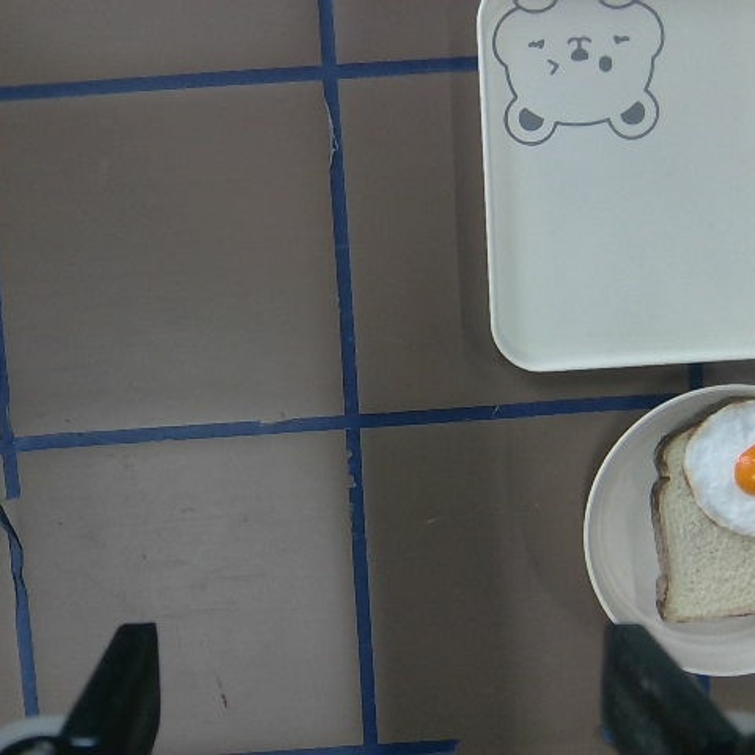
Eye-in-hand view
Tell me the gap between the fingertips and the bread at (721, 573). 16.8 inches.
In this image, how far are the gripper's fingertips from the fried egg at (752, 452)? 16.5 inches.
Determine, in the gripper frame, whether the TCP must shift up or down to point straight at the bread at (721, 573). Down.
